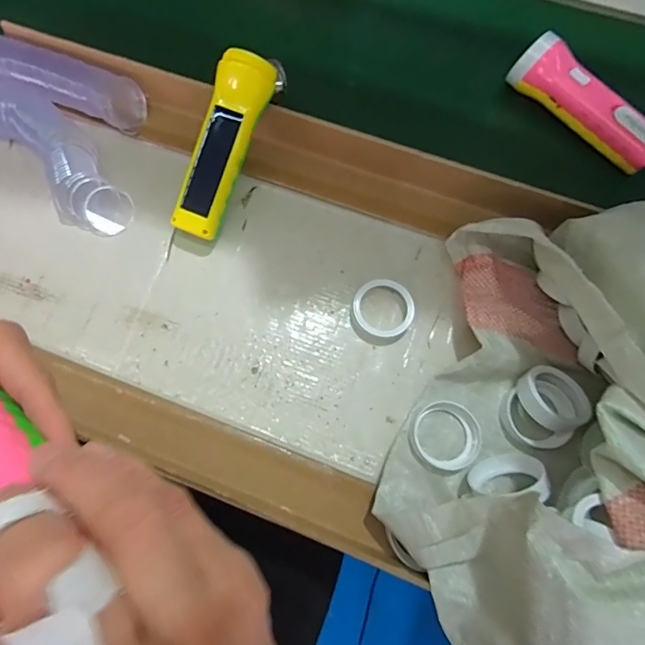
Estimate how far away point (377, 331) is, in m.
0.390
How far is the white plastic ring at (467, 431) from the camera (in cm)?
36.8
